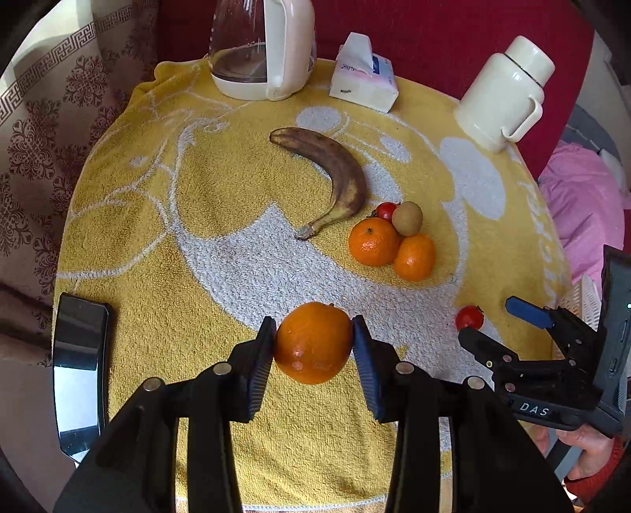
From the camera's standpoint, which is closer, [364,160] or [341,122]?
[364,160]

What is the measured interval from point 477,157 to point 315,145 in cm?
28.8

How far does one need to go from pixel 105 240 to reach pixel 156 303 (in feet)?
0.29

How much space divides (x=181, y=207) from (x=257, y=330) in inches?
4.97

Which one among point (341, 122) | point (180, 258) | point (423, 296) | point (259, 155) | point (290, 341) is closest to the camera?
point (290, 341)

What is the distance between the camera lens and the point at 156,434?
45 millimetres

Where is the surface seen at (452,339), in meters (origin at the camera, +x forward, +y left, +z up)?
(0.194, -0.131, -0.075)

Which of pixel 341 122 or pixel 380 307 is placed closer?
pixel 380 307

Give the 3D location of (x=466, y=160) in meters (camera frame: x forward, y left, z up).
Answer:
(0.294, -0.233, 0.152)

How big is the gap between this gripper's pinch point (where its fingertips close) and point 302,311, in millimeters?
23

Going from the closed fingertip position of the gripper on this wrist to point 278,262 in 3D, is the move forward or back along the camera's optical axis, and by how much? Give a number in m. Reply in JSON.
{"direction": "forward", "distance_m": 0.064}

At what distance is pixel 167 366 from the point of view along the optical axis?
148 mm

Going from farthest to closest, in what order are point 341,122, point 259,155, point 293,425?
point 341,122 > point 259,155 > point 293,425

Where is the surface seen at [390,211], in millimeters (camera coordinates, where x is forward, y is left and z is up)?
(205, -68, 44)

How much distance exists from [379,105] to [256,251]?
10.74 inches

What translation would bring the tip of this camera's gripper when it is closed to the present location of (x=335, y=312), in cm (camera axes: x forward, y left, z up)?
(-1.9, -1.1, 1.1)

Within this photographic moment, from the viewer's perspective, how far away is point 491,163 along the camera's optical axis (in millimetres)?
311

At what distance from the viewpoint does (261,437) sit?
0.14 meters

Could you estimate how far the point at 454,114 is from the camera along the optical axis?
13.64 inches

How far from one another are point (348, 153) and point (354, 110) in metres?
0.12

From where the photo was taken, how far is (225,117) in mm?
243

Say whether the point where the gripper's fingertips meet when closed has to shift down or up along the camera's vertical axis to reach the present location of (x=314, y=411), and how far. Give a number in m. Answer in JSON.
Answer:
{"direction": "down", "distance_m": 0.078}

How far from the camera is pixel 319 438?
0.15 metres

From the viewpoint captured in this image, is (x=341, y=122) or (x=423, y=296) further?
(x=341, y=122)

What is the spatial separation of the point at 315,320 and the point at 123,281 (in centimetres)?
17.5

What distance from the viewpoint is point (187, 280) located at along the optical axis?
6.90 inches

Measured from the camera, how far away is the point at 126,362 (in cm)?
13.8
